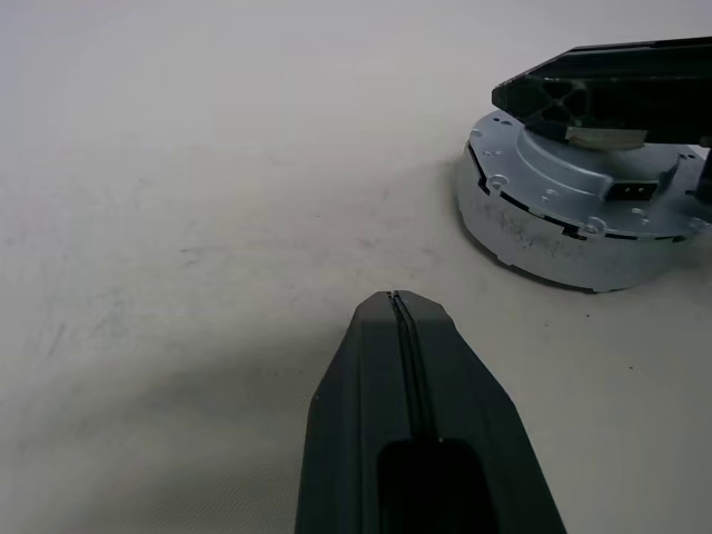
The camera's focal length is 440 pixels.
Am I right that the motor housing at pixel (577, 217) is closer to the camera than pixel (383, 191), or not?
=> yes
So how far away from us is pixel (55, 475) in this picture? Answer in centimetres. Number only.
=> 10.5
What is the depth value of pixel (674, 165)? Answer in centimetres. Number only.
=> 15.8
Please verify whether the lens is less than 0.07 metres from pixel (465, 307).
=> no
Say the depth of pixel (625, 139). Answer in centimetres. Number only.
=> 14.5
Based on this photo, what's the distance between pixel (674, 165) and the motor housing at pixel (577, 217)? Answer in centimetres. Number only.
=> 5.0
